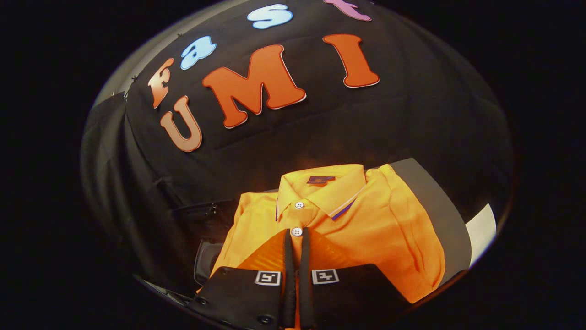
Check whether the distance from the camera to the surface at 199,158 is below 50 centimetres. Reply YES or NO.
NO
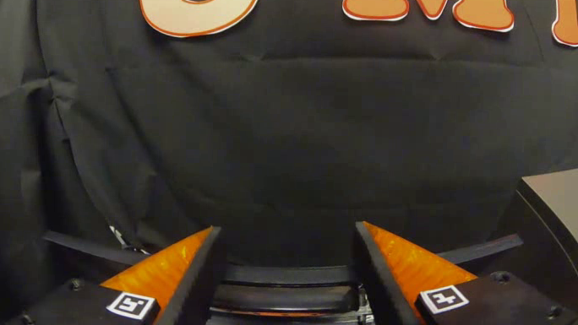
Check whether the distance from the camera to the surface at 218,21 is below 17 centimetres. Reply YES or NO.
NO
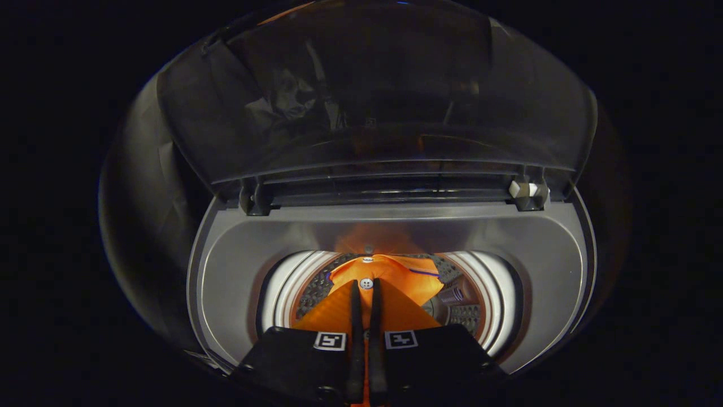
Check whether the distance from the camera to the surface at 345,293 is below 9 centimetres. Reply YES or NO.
NO
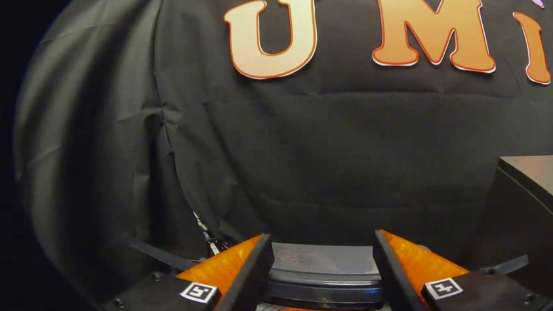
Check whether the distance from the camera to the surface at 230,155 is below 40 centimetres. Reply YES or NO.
NO
